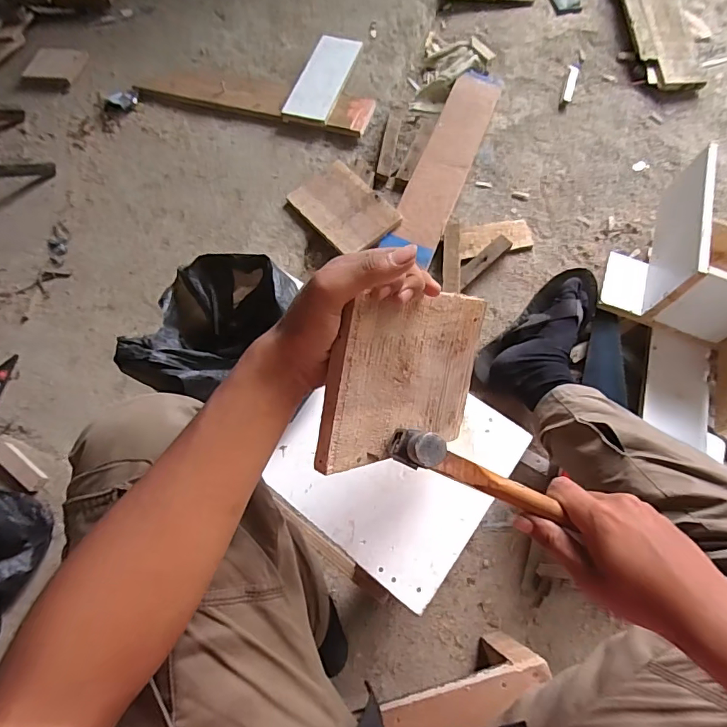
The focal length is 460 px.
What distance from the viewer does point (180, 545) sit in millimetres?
274

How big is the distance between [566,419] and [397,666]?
1.409 ft

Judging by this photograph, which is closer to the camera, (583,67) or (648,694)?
(648,694)

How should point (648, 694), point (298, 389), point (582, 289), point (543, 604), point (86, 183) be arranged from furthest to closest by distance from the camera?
point (86, 183), point (582, 289), point (543, 604), point (648, 694), point (298, 389)

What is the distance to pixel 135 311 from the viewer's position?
0.859 meters

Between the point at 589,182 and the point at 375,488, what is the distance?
0.840 metres

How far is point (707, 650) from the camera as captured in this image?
0.900ft

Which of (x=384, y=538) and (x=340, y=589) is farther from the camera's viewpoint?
(x=340, y=589)

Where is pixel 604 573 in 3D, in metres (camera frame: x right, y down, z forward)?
(0.165, 0.143, 0.314)

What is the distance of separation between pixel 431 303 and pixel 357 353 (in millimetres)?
94

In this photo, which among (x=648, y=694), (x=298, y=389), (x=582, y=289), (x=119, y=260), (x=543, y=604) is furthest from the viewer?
(x=119, y=260)

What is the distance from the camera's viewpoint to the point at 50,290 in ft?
2.948

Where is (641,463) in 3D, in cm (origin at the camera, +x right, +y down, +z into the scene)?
(33.0, 11.9, 54.4)

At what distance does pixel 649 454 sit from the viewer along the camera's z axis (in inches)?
21.51

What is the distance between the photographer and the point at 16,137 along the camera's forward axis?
1052 millimetres

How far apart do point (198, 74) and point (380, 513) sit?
3.703 feet

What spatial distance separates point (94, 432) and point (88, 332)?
0.576 metres

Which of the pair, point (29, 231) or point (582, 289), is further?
point (29, 231)

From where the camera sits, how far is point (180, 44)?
115.6cm

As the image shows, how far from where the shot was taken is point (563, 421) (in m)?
0.649

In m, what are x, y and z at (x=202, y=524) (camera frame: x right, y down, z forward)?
(-0.099, 0.099, 0.284)

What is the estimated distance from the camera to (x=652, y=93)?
1.050 meters

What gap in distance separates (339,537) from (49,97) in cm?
124.0
